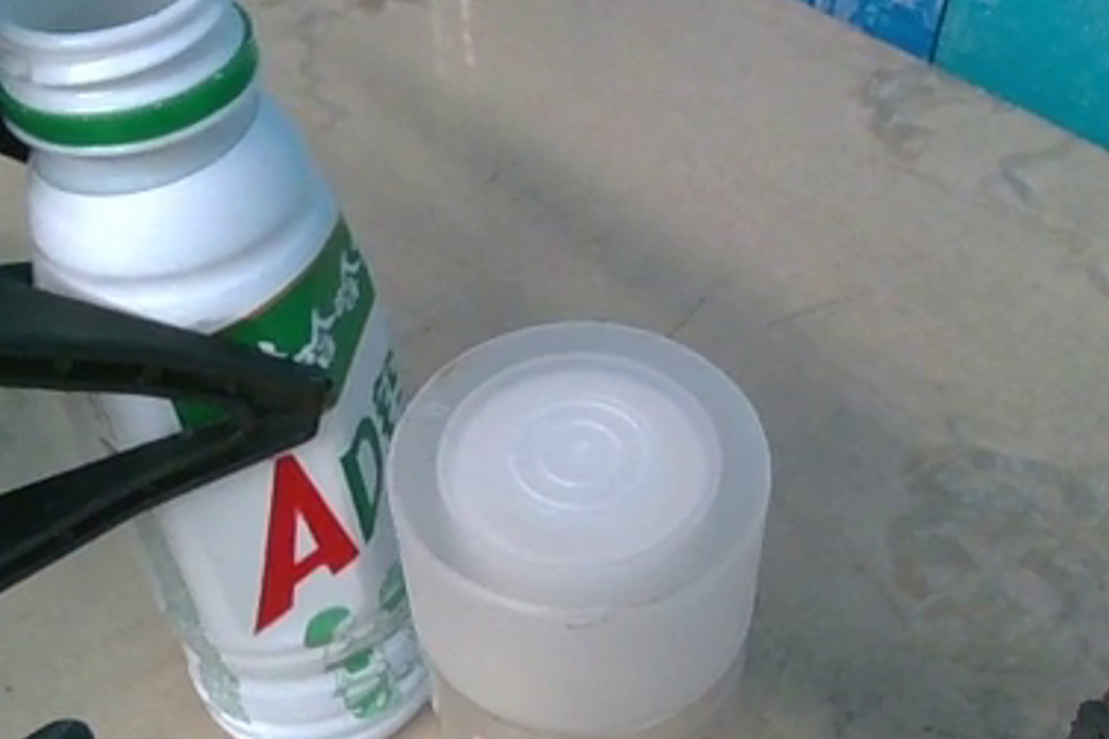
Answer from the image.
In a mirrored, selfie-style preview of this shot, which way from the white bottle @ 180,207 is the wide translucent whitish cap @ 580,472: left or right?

left

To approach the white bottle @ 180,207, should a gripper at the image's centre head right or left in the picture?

left

